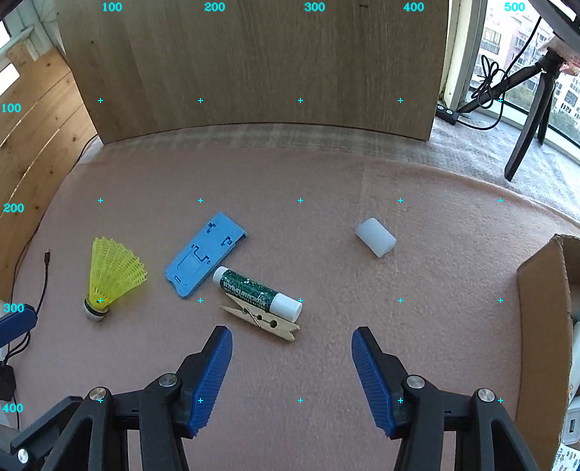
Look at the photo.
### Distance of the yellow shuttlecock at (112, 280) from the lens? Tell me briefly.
18.5 centimetres.

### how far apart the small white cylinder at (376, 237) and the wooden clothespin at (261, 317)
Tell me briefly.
About 10.5 centimetres apart.

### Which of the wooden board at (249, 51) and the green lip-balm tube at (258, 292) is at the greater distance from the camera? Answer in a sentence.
The wooden board is farther.

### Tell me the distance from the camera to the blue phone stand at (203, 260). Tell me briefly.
Somewhere near 20.5 centimetres.

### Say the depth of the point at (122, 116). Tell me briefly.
Estimated at 32.8 centimetres.

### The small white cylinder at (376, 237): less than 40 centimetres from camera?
yes

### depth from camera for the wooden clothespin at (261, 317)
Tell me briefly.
Roughly 17.1 centimetres.

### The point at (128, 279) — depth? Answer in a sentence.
The camera is 19.8 centimetres from the point at (128, 279).

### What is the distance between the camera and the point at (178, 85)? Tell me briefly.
27.7 centimetres or so.

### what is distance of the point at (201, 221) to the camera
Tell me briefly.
Roughly 23.5 centimetres.

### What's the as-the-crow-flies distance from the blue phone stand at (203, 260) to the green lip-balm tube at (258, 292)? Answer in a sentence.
It comes to 6.2 centimetres.

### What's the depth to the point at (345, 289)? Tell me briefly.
About 18.2 centimetres.

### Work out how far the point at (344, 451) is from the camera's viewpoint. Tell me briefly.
Roughly 12.2 centimetres from the viewpoint.

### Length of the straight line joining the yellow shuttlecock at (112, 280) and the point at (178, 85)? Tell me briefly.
~26.1 centimetres

